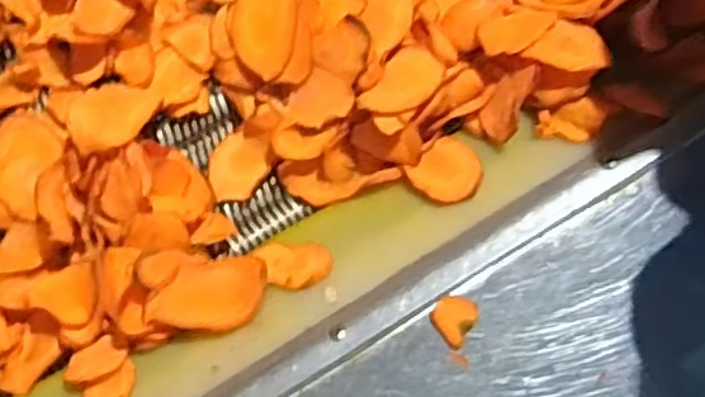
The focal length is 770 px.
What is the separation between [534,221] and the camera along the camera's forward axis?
15.18 inches

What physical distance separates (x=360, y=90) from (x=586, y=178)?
124 mm

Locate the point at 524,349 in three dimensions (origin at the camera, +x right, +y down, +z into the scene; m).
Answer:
(0.081, 0.071, 0.373)

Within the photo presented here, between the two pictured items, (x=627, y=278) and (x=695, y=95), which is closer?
(x=627, y=278)

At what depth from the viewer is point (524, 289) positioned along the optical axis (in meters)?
0.379

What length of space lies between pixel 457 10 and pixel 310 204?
0.138m

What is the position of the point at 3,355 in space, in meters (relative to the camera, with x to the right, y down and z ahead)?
(-0.186, 0.084, 0.398)

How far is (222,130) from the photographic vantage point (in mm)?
443

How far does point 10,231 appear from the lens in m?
0.403

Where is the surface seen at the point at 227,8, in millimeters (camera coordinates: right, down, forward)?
(-72, -109, 436)

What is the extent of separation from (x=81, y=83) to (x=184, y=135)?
0.064 metres

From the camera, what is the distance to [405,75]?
41.0 centimetres

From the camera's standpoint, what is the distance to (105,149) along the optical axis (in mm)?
396

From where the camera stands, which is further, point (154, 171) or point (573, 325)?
point (154, 171)

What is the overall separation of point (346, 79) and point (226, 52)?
7.1 centimetres

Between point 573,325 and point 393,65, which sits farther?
point 393,65

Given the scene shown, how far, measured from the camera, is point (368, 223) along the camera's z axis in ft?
1.337

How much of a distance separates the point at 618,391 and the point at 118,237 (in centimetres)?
25.7

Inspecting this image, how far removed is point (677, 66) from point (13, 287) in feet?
1.219

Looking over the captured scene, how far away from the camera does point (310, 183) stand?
1.428 feet

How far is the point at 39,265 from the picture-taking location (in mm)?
410
